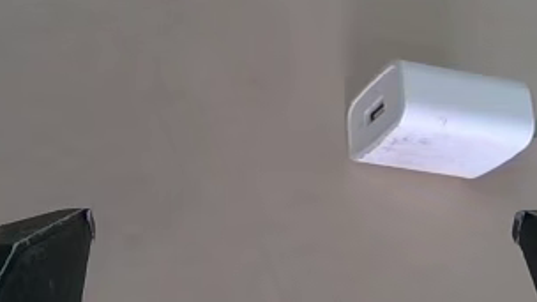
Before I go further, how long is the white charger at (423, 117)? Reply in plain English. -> Lengthwise, the white charger at (423, 117) comes in at around 0.060 m.
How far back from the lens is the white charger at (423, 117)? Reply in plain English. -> Measured from the camera, the white charger at (423, 117) is 0.213 m away.
